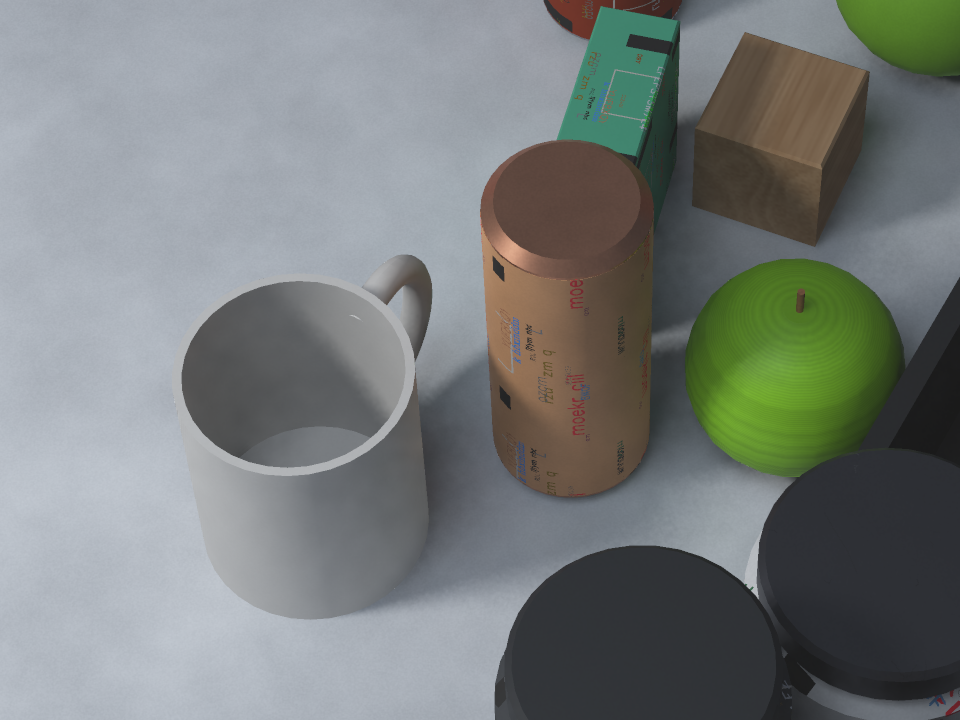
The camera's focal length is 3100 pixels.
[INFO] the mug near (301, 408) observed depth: 104.5 cm
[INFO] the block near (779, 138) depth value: 106.3 cm
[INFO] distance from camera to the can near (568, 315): 94.7 cm
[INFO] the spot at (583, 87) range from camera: 103.7 cm
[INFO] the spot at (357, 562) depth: 99.4 cm
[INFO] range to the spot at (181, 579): 102.8 cm
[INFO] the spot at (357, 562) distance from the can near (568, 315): 11.3 cm
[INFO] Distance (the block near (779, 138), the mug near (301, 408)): 18.8 cm
